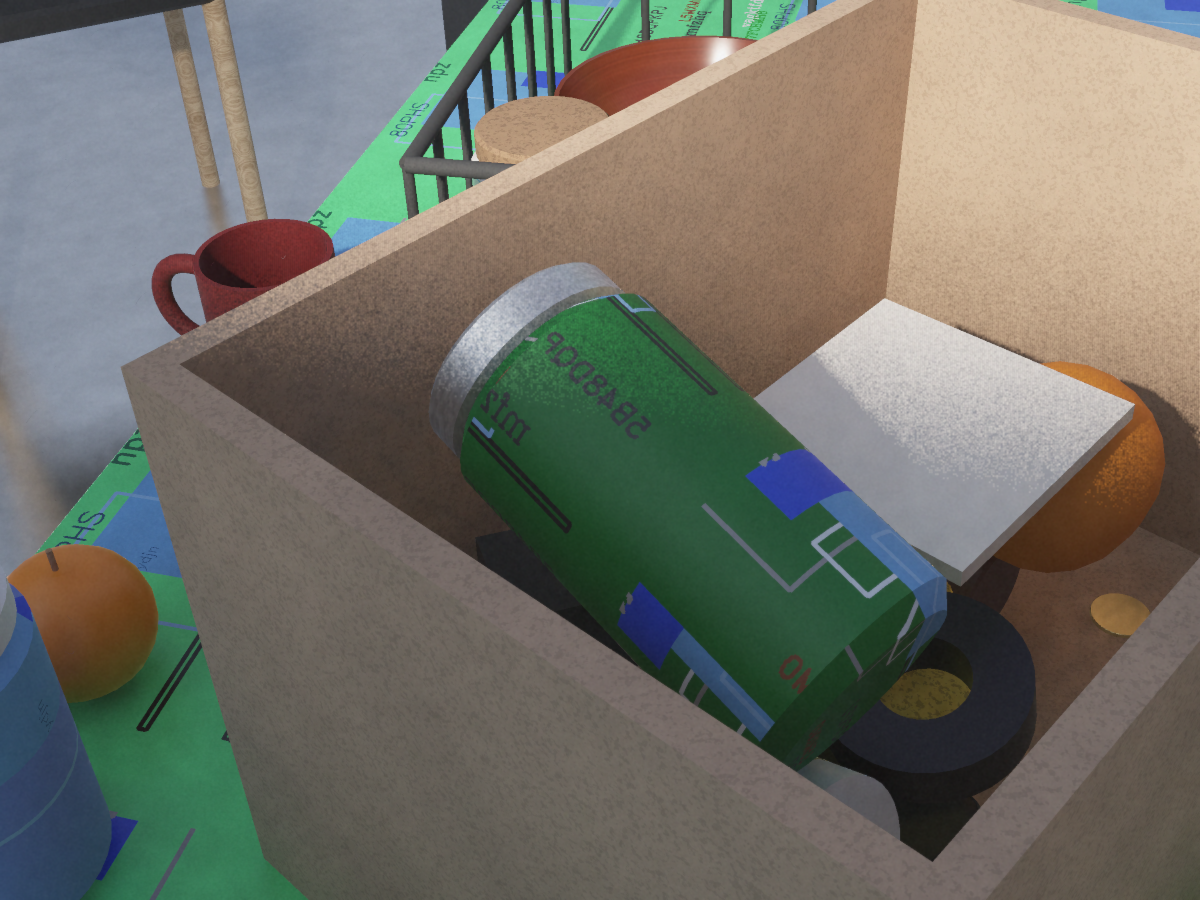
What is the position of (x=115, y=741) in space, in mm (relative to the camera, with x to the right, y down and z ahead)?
(-192, 115, 575)

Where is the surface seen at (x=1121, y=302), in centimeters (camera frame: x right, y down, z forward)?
(21.5, -6.1, 59.9)

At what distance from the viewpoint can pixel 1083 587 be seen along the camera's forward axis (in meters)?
0.620

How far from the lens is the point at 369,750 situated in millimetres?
401

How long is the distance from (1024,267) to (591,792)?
1.276 ft

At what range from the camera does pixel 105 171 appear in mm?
2323

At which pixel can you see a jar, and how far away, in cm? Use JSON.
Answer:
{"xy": [683, 512], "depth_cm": 36.2}

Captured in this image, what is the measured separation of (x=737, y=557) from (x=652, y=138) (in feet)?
0.659

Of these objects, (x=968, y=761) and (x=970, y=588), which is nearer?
(x=968, y=761)

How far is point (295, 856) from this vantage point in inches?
19.71

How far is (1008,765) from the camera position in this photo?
0.459 meters

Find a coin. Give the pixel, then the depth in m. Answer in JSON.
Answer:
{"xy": [1118, 614], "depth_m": 0.605}

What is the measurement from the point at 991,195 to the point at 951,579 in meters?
0.225

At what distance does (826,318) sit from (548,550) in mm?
301

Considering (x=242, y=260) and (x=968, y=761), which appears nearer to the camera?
(x=968, y=761)

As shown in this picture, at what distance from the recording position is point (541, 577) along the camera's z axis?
0.476 m

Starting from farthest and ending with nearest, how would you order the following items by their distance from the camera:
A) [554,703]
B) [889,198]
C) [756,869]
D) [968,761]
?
1. [889,198]
2. [968,761]
3. [554,703]
4. [756,869]

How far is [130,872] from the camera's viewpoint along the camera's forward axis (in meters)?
0.527

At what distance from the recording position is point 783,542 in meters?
0.356
